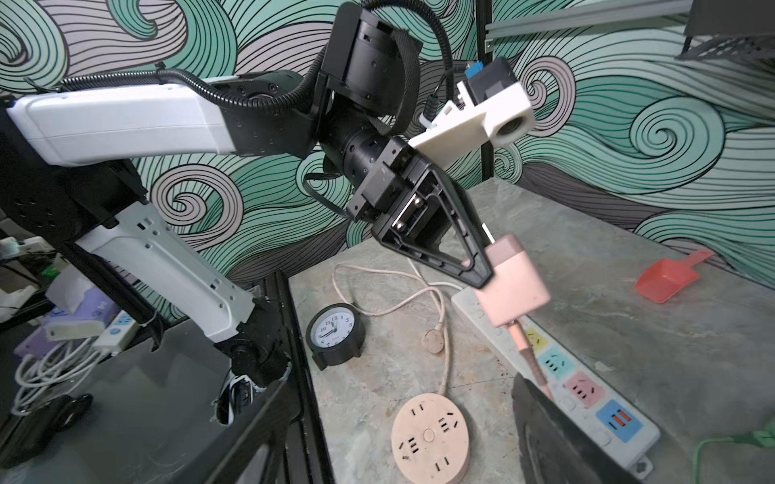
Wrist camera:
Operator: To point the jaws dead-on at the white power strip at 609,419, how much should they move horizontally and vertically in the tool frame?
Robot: 25.4 centimeters right, 24.0 centimeters down
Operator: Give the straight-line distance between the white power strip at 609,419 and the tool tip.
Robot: 37.5 centimeters
